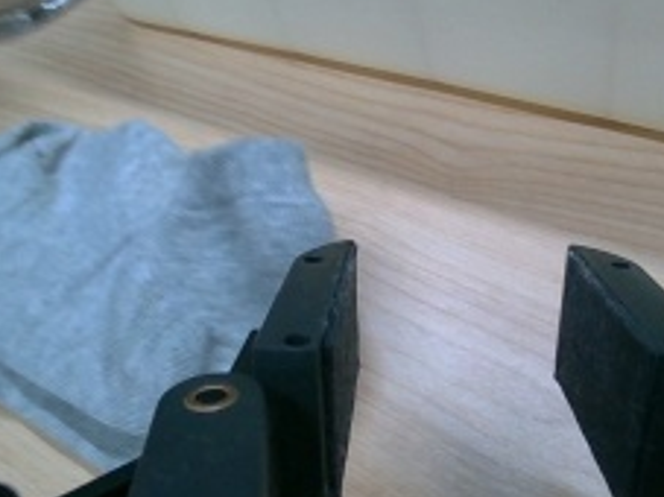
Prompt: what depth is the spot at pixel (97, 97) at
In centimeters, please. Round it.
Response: Approx. 25 centimeters

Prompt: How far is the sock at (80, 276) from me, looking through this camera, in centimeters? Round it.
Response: Approx. 18 centimeters

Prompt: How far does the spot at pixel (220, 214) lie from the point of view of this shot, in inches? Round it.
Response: Approx. 7 inches

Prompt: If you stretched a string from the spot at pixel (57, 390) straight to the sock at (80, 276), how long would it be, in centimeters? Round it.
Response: Approx. 3 centimeters

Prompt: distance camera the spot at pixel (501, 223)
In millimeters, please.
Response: Approx. 162 millimeters

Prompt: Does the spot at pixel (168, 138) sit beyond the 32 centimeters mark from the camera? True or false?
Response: False

